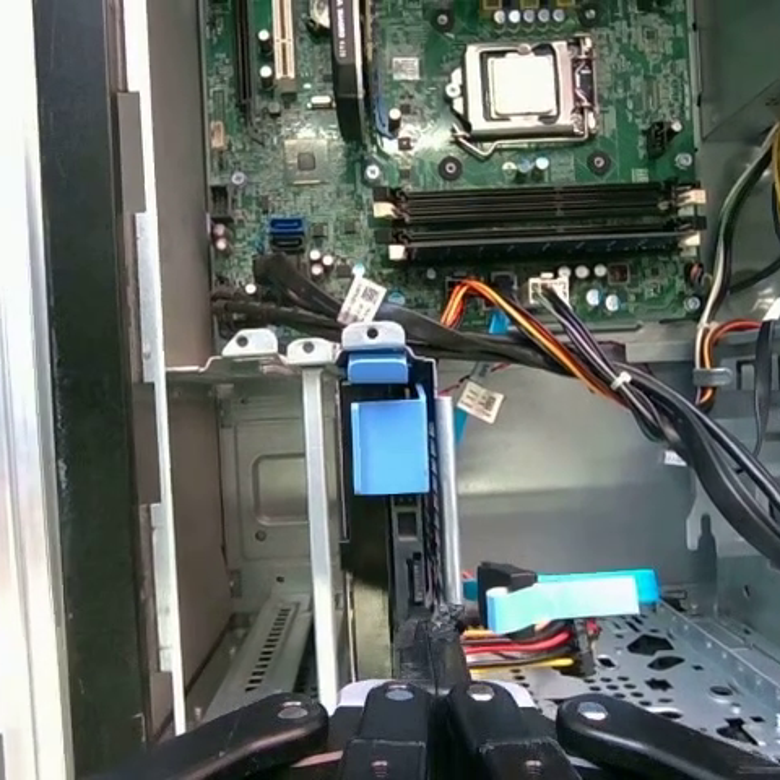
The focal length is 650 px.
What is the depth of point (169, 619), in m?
0.169
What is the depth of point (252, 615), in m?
0.329
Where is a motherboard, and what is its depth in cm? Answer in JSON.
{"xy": [411, 145], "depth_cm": 32.0}
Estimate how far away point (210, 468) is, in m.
0.311
